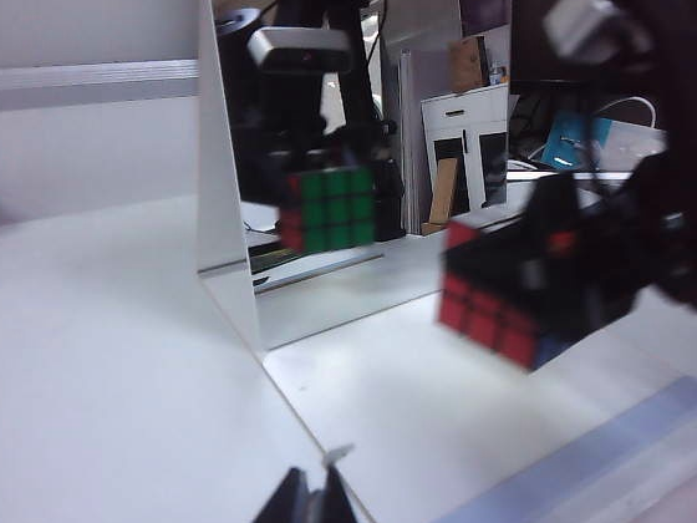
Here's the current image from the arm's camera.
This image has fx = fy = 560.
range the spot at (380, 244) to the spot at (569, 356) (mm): 179
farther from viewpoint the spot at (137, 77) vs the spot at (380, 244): spot at (137, 77)
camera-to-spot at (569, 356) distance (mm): 320
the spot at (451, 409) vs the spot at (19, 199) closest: spot at (451, 409)
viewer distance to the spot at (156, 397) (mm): 290
